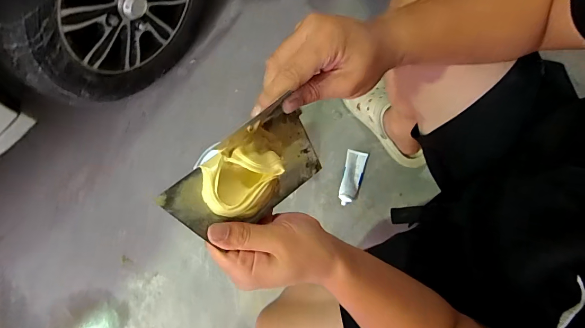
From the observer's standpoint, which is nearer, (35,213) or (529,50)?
(529,50)

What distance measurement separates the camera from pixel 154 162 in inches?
32.82

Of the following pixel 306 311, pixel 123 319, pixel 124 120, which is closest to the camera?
pixel 306 311

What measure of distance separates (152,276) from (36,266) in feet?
0.896

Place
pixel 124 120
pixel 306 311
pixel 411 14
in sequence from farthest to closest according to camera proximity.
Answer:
1. pixel 124 120
2. pixel 306 311
3. pixel 411 14

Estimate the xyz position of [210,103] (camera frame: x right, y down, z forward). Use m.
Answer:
(-0.217, -0.159, 0.896)

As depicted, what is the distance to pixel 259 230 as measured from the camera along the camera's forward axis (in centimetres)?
29.1

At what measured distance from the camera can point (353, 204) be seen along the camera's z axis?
0.838 meters

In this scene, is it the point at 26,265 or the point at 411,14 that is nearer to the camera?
the point at 411,14

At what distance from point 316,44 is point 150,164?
2.217ft

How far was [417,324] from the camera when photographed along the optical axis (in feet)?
1.160

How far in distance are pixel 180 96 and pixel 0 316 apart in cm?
67.3

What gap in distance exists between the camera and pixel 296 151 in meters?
0.336

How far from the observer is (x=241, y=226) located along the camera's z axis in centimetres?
28.9

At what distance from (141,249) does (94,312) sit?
17.8cm

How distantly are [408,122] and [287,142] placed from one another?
0.420 meters

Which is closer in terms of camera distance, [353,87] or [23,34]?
[353,87]

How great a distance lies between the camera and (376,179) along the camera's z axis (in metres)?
0.831

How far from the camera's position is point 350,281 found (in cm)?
32.7

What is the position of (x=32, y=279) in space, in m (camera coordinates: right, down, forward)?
(-0.619, 0.275, 0.805)

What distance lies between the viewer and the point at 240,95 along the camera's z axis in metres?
0.901

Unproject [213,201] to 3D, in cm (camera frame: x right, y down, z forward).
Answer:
(-6.6, 3.1, 28.4)

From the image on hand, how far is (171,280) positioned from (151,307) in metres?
0.076
